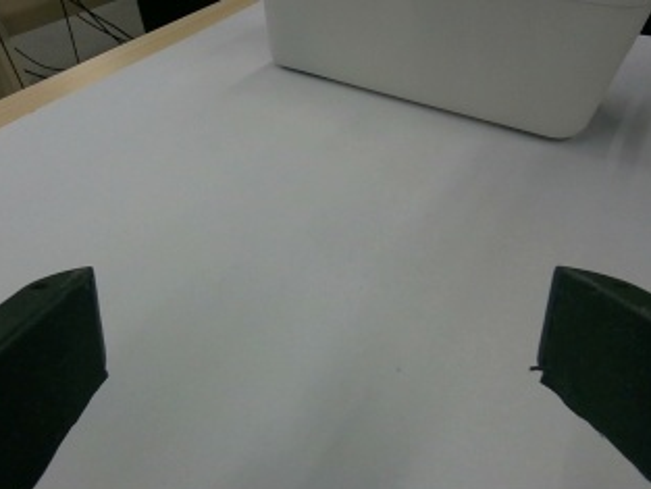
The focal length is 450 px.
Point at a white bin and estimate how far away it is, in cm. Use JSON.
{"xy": [506, 61], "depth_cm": 29.7}
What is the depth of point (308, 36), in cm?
37.4
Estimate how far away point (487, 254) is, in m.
0.249
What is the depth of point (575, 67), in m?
0.277
